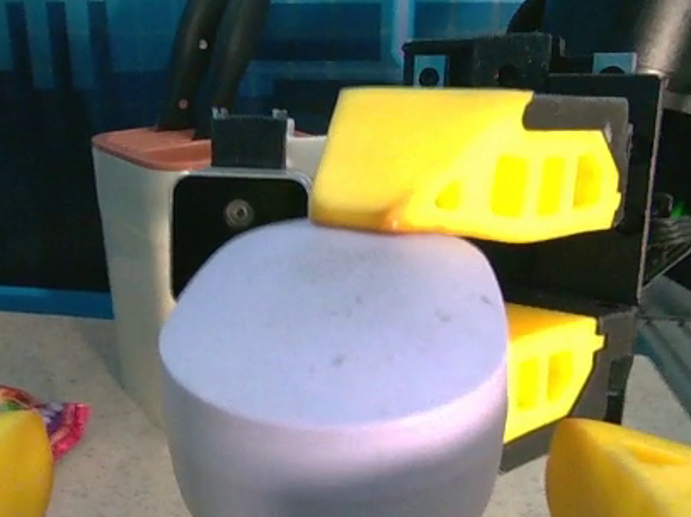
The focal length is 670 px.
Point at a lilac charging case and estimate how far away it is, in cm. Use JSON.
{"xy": [331, 400], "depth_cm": 6.2}
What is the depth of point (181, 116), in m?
0.49
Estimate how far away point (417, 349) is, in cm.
6.7
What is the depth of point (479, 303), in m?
0.08
